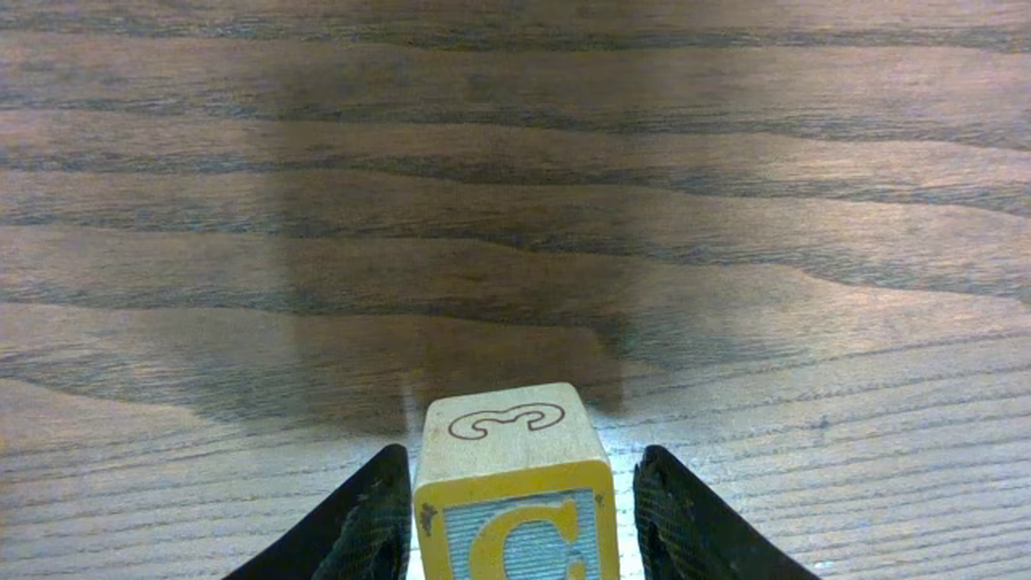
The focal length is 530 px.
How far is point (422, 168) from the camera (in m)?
0.10
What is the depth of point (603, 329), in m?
0.10
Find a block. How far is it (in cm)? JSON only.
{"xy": [513, 498], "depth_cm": 7.7}
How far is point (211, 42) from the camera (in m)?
0.09
